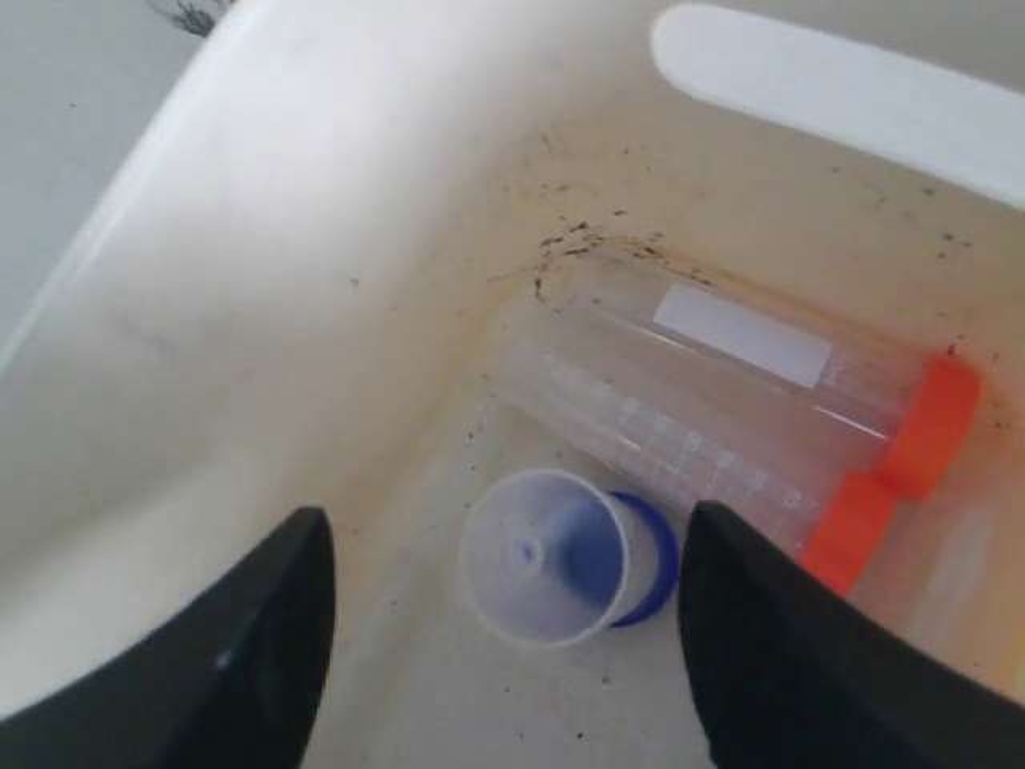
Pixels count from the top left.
Estimate the distance from the camera to the orange cap at (931, 436). Answer in cm. No need to be exact. Use a full sentence.
Answer: The camera sees the orange cap at (931, 436) at a depth of 20 centimetres.
What would the white label at (785, 351) measure tip to tip in cm? No need to be exact. Use a full sentence.
Answer: The longest measurement of the white label at (785, 351) is around 5 centimetres.
Is the white label at (785, 351) more than 2.9 centimetres wide, edge to edge? Return a boolean.
Answer: false
Tell me how far into the scene the white label at (785, 351) sits, measured from the camera. Answer in cm. No need to be exact. Use a full sentence.
Answer: The white label at (785, 351) has a depth from the camera of 23 centimetres.
